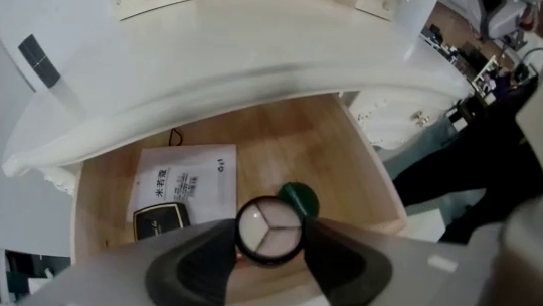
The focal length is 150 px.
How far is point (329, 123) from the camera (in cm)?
18.8
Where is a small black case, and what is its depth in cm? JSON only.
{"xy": [159, 218], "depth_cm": 14.7}
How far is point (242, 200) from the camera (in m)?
0.18
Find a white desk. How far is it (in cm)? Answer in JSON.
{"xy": [242, 68], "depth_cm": 9.3}
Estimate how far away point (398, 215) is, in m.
0.11
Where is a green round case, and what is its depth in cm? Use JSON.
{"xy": [304, 197], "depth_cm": 17.7}
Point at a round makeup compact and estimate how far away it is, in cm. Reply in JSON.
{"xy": [269, 227], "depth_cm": 9.6}
